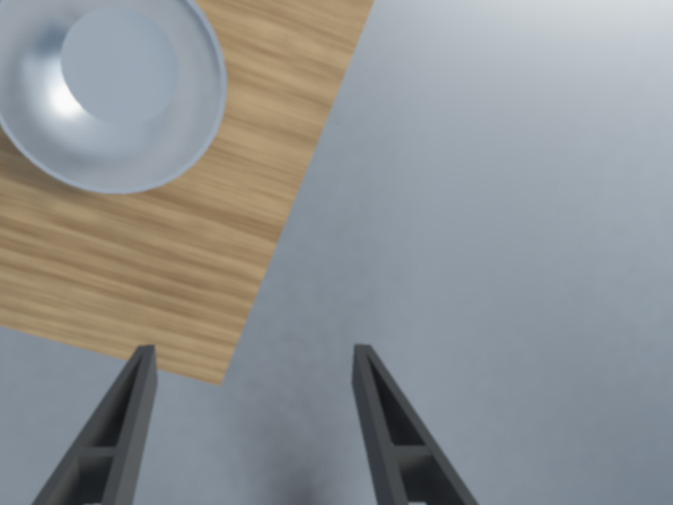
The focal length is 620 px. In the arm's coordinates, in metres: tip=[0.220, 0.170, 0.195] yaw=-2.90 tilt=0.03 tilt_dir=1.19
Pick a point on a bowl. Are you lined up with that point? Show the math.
Bowl: at (104, 72)
Going straight down, the gripper lands at: (261, 68)
Offset right in the image ≈ -0.095 m
Offset up in the image ≈ -0.002 m
Image right, in the arm's axes = (cos(yaw), sin(yaw)) = (cos(-2.90), sin(-2.90)) = (-0.971, -0.239)
Image up, in the arm's axes = (-sin(yaw), cos(yaw)) = (0.239, -0.971)
Move = offset right × image right + offset up × image up = -0.095 × (-0.971, -0.239) + (-0.002) × (0.239, -0.971) = (0.092, 0.025) m
Goal = tip + move = (0.220, 0.170) + (0.092, 0.025) = (0.312, 0.195) m
Length of the move = √(0.092² + 0.025²) = 0.095 m
Lined up (within 0.02 m)? 0.095 ≥ 0.02, so no
